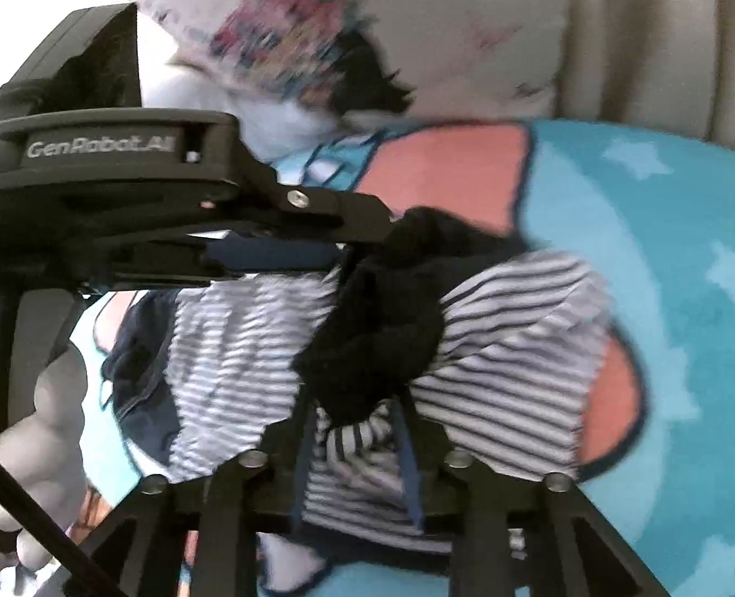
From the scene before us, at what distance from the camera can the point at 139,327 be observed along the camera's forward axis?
22.6 cm

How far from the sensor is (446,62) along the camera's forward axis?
18.6 cm

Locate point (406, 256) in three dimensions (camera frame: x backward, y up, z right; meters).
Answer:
(-0.139, 0.017, 0.016)

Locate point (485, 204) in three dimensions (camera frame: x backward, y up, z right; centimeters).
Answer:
(-20.6, 6.1, 7.8)

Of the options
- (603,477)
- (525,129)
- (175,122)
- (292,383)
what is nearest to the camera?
(175,122)

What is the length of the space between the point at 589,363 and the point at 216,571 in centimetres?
13.9

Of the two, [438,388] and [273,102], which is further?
[273,102]

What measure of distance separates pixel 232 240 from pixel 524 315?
130 mm

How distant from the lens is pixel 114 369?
0.212 metres

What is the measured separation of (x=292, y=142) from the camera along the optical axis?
31.0cm

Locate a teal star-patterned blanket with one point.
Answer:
(712,313)

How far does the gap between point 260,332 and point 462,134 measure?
8.65 inches

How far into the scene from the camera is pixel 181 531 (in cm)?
5.9

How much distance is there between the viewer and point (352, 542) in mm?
120

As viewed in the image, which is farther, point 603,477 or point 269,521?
point 603,477

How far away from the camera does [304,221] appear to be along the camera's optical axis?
0.111 metres

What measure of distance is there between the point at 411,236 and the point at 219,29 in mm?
218

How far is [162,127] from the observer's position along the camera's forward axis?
0.061 m
